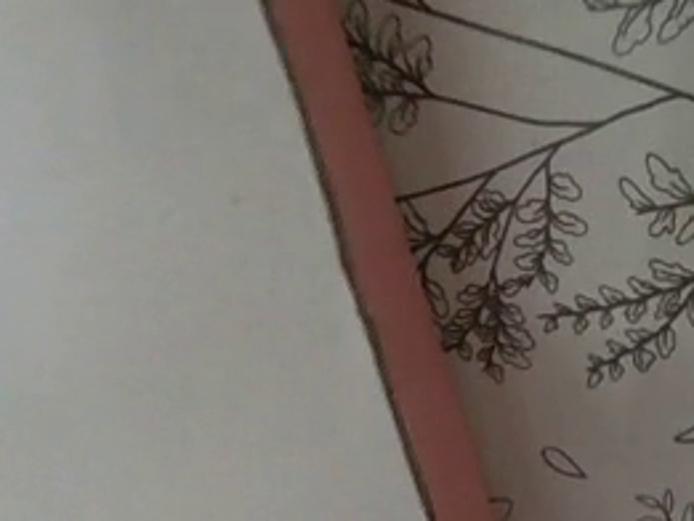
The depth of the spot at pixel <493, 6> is 4 inches.
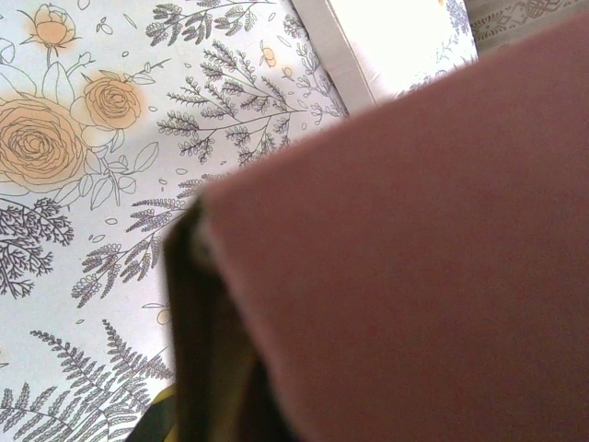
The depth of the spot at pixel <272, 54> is 10 inches.
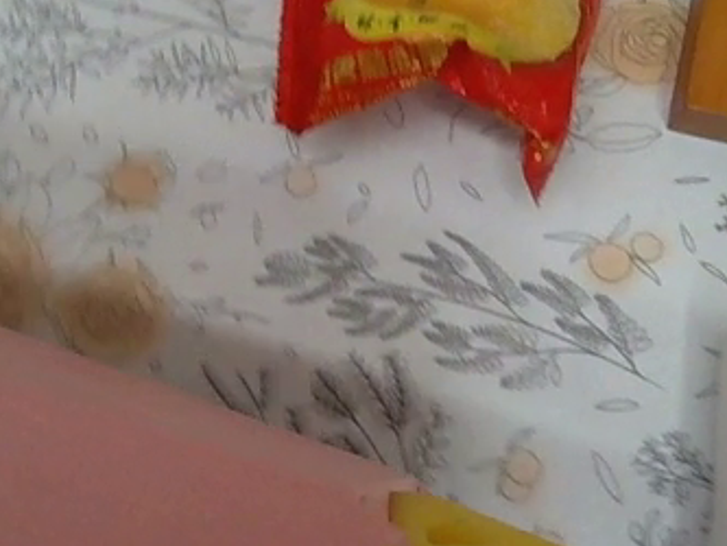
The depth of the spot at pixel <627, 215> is 9 inches.
